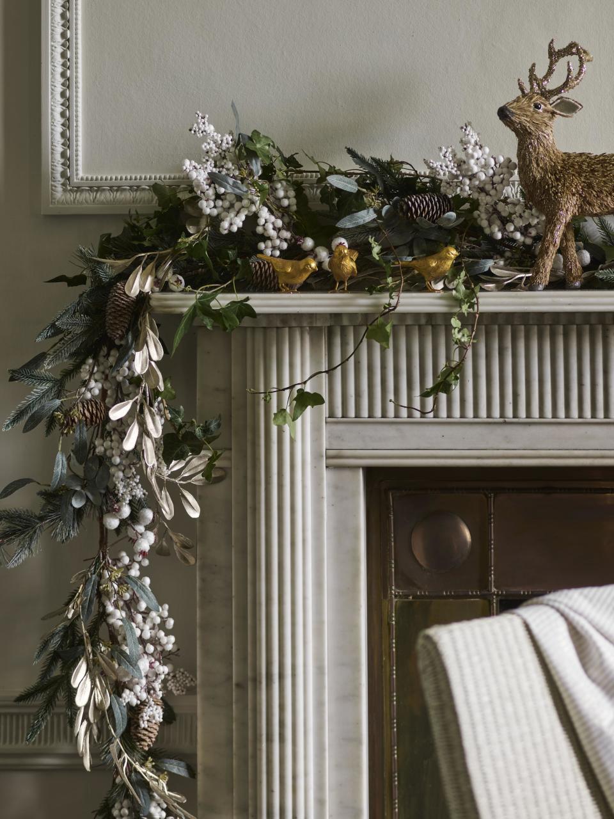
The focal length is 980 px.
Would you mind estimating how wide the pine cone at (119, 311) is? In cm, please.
Looks like 3.4 centimetres.
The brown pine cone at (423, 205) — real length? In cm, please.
I'd say 7.5 centimetres.
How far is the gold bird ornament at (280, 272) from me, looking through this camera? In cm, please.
Looks like 123.4 centimetres.
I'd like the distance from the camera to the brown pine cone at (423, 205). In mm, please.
Looks like 1255 millimetres.
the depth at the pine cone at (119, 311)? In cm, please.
Somewhere near 126.7 centimetres.
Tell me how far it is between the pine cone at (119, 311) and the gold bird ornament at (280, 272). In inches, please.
It's about 8.6 inches.
